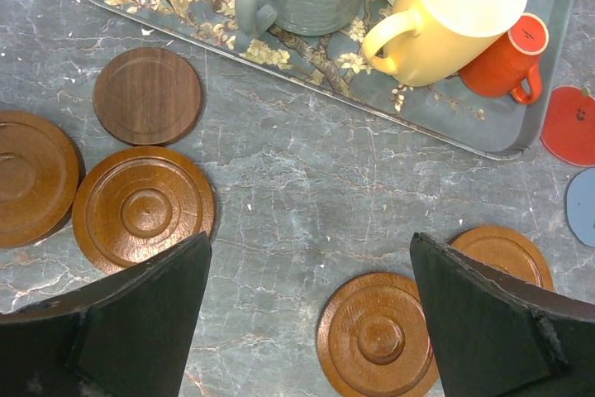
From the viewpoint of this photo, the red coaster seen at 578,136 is 352mm away.
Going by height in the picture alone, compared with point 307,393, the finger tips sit higher.
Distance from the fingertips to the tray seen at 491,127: 270mm.
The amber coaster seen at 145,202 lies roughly 195mm from the fingertips.
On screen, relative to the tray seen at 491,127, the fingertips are lower.
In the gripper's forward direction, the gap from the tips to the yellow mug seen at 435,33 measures 158mm.
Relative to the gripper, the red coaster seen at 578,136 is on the right.
